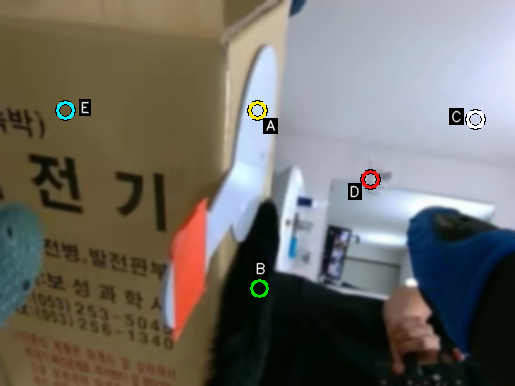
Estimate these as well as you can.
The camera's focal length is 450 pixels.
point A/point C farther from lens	point C
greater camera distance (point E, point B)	point B
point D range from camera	2451 millimeters
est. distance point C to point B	1947 millimeters
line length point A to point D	2383 millimeters
